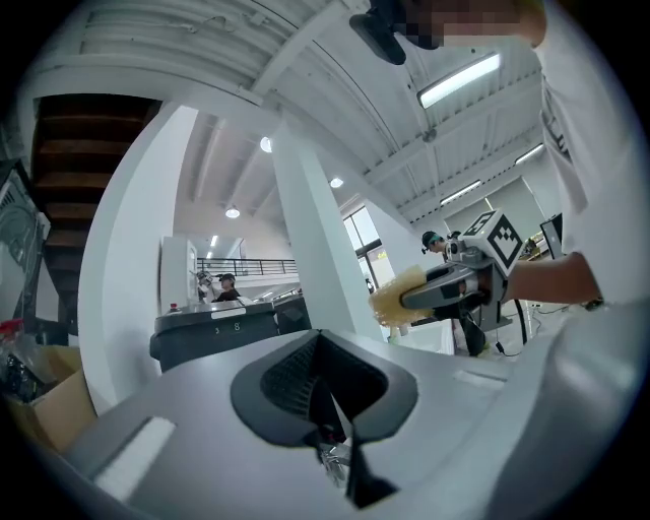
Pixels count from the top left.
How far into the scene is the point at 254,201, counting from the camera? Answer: 444.4 centimeters
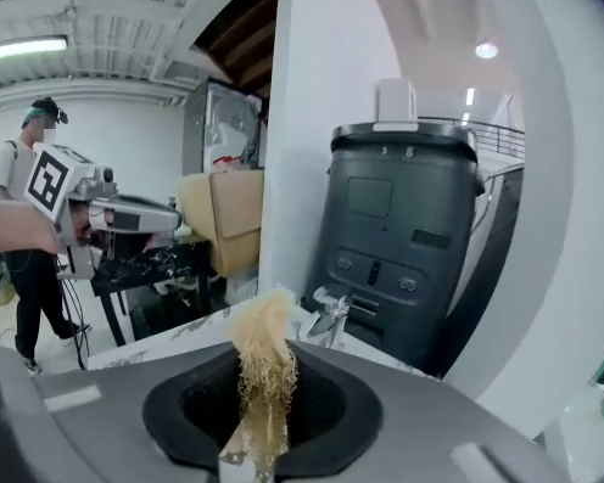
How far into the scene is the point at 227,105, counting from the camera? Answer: 126.0 centimeters
